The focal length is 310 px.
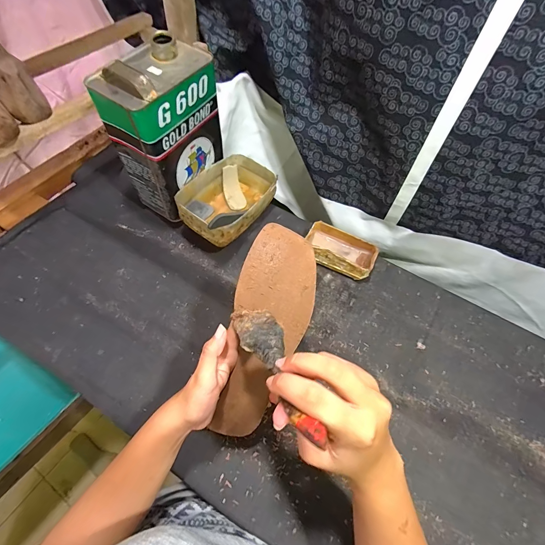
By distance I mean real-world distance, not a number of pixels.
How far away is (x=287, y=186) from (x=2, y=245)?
24.93 inches

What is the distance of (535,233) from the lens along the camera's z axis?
0.596 m

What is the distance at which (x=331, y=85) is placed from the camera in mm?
569

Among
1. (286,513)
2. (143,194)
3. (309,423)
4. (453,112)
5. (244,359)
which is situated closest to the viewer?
(309,423)

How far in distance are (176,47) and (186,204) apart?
239 mm

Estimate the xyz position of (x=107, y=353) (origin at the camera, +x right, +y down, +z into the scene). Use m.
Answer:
(-0.247, 0.122, 0.461)

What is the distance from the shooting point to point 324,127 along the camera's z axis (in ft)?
2.044

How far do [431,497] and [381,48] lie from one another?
2.079 ft

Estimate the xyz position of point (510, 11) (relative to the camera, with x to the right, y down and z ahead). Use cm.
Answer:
(29.8, -32.6, 38.3)

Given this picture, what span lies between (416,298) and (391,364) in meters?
0.125

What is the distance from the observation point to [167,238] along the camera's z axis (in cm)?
61.3

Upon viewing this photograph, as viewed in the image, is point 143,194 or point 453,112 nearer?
point 453,112

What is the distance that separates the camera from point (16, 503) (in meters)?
1.005

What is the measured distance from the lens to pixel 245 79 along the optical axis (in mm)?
679

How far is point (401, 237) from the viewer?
2.345ft

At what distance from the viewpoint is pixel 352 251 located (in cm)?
56.9

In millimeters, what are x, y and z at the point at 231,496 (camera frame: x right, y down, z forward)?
(-51, 277, 379)

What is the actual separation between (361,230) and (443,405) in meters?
0.405

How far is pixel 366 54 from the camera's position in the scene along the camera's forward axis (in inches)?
19.03

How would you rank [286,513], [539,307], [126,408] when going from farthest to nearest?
[539,307], [126,408], [286,513]

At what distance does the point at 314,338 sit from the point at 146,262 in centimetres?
32.3

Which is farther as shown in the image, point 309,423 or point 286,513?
point 286,513

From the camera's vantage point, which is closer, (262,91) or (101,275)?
(101,275)
